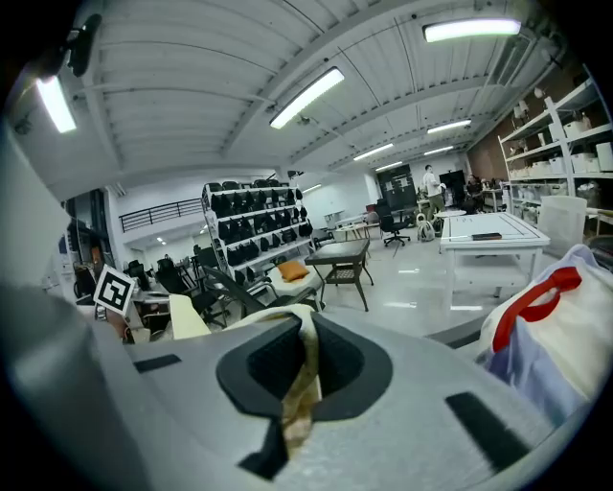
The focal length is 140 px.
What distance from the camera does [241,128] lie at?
1.813 metres

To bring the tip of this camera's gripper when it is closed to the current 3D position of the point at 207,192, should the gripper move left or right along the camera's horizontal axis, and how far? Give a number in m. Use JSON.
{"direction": "left", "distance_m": 1.533}

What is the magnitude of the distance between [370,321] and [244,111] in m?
3.186

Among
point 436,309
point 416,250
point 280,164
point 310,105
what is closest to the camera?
point 436,309

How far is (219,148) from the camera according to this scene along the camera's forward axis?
230.6 cm

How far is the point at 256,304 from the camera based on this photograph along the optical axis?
0.676 metres

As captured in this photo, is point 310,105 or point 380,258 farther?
point 380,258

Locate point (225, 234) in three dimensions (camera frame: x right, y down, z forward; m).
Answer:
(-1.270, -0.088, 2.031)

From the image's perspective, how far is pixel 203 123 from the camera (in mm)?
1514

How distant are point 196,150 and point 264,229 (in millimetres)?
2053

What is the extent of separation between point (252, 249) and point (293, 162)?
2818 mm

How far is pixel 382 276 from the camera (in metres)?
1.987

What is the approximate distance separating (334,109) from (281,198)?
206.7cm

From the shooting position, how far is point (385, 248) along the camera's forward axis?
3057 millimetres

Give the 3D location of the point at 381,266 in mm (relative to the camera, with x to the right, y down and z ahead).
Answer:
(1271, 450, 2326)

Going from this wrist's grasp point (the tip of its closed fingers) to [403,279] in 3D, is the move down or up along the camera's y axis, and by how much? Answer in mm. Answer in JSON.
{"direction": "down", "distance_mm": 481}

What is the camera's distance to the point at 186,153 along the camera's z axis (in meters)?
1.933

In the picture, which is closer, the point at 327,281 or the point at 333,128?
the point at 327,281

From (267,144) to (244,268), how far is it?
264.9 cm

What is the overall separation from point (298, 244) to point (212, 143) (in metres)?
2.640

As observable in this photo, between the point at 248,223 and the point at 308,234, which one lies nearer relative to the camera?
the point at 248,223

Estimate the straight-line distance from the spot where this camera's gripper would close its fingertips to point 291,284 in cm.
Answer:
214.4

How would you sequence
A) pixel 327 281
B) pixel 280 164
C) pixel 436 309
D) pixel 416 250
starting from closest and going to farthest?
1. pixel 436 309
2. pixel 327 281
3. pixel 416 250
4. pixel 280 164

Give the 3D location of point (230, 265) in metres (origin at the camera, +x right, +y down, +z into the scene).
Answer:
(-1.201, 0.384, 2.042)

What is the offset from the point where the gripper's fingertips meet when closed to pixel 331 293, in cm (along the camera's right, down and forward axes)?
(34.0, 71.0, 185.6)

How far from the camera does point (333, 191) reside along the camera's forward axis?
15.920 feet

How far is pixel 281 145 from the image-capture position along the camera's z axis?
9.806ft
